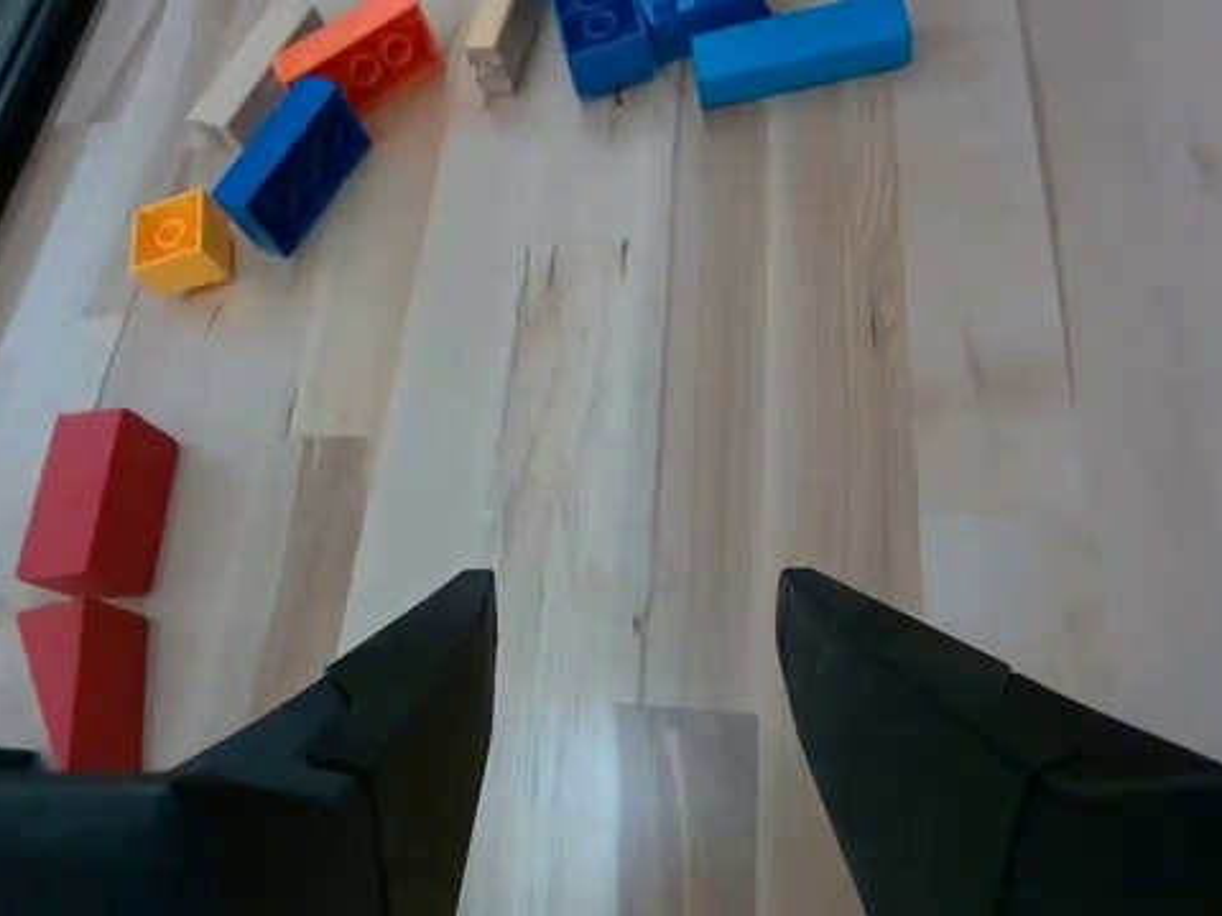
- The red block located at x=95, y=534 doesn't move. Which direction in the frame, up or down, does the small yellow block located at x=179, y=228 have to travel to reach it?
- down
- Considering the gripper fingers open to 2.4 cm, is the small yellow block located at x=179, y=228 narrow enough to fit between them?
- no
